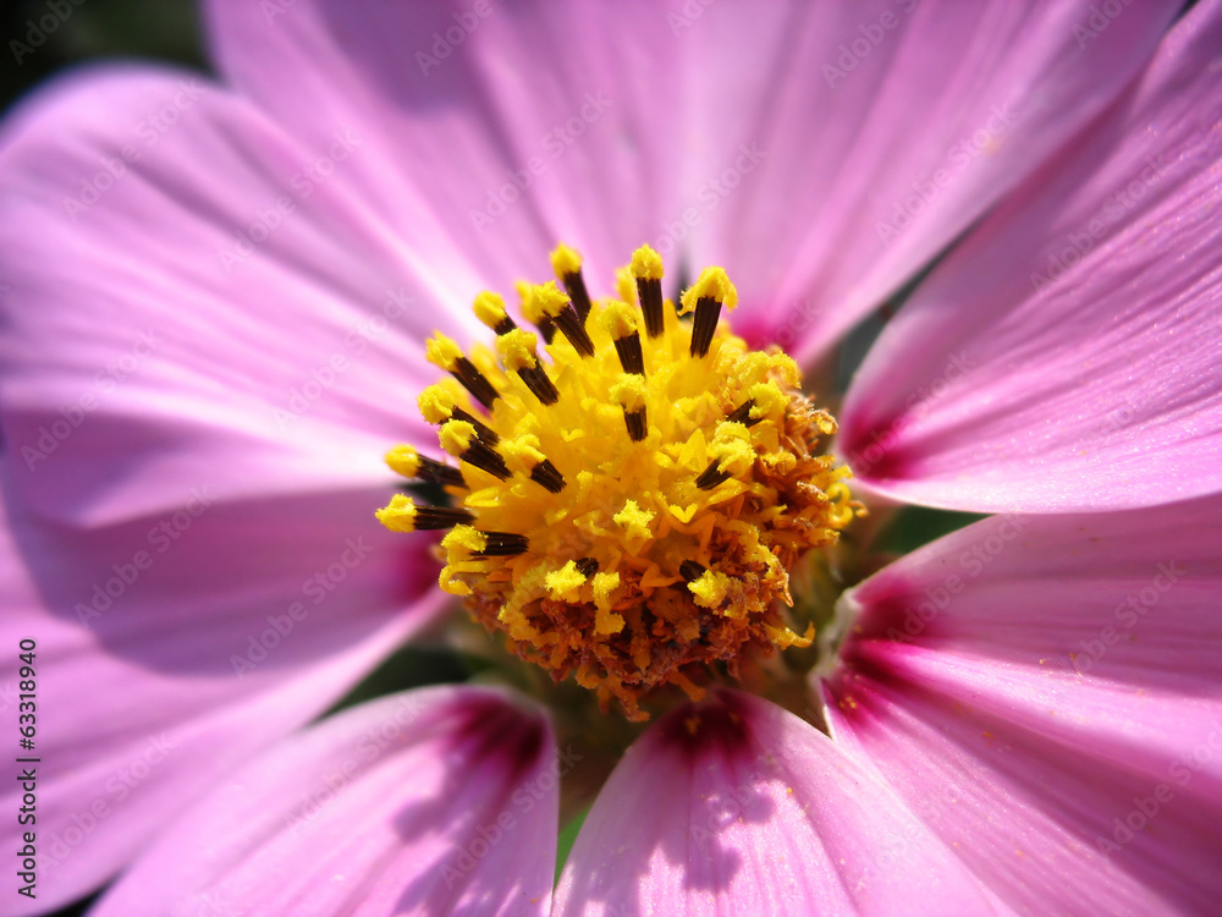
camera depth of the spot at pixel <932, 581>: 49 millimeters
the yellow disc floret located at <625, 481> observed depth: 48 millimeters
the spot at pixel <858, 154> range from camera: 55 millimeters
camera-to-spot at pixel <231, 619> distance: 55 millimeters
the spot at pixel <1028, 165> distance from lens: 51 millimeters
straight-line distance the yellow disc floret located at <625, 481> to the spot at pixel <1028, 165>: 16 millimeters
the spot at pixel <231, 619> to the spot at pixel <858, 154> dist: 27 millimeters
